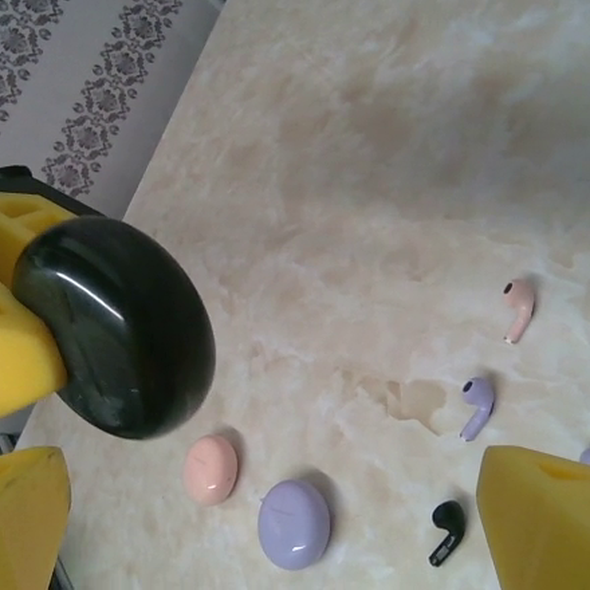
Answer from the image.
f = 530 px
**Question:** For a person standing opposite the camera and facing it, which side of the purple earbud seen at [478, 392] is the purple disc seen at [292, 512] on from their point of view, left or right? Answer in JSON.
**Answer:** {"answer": "right"}

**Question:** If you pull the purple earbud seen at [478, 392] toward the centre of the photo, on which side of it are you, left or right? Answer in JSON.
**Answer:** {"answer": "left"}

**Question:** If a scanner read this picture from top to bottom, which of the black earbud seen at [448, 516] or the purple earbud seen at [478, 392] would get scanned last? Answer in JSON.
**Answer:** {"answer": "the black earbud"}

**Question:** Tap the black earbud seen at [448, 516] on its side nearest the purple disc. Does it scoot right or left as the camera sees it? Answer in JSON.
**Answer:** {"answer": "right"}

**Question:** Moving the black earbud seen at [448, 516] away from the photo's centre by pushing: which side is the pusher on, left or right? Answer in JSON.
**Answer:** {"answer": "left"}

